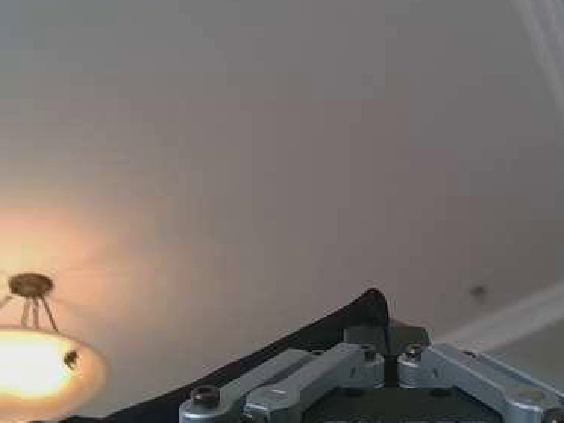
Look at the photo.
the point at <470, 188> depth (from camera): 2.10 meters
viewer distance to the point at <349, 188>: 2.02 meters
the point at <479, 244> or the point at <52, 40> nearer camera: the point at <52, 40>
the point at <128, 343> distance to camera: 2.55 meters
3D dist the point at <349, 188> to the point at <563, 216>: 0.95 meters
